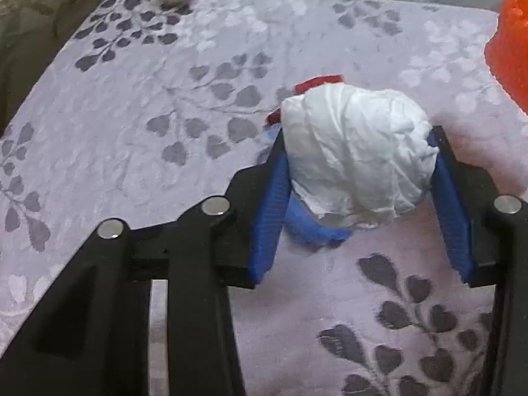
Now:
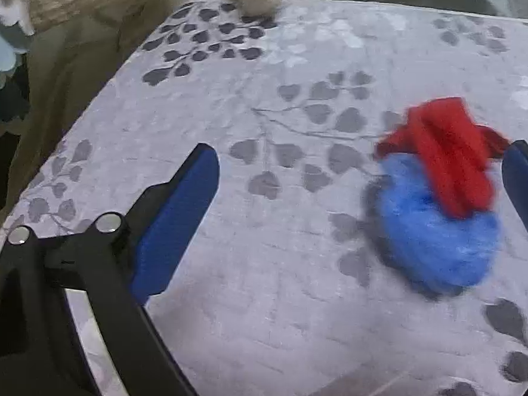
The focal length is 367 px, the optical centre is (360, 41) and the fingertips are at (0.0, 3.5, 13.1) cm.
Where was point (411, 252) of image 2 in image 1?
[294, 208]
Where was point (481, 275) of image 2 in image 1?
[356, 231]
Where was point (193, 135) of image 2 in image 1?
[117, 113]
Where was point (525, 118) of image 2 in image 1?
[410, 94]
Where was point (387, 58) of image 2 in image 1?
[286, 40]
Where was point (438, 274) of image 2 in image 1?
[317, 228]
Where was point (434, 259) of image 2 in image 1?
[312, 215]
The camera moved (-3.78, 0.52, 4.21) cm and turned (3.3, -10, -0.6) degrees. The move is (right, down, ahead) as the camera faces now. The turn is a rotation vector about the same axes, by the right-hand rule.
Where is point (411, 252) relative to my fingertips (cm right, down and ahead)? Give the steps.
Match in image 1: (294, 208)
Lens distortion: too large to triangulate
Depth ≈ 17.4 cm
Right of the camera ≈ 2.8 cm
Down from the camera ≈ 11.5 cm
From the fingertips = (right, down, depth) - fingertips = (2.8, 11.5, 17.4) - (0.0, 3.5, 13.1) = (2.8, 8.0, 4.3) cm
Between the fingers? no
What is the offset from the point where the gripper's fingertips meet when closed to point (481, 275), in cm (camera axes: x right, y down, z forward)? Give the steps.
Match in image 1: (356, 231)
Lens distortion: too large to triangulate
Depth ≈ 16.2 cm
Right of the camera ≈ 6.6 cm
Down from the camera ≈ 12.8 cm
From the fingertips = (right, down, depth) - fingertips = (6.6, 12.8, 16.2) - (0.0, 3.5, 13.1) = (6.6, 9.3, 3.1) cm
Between the fingers? no
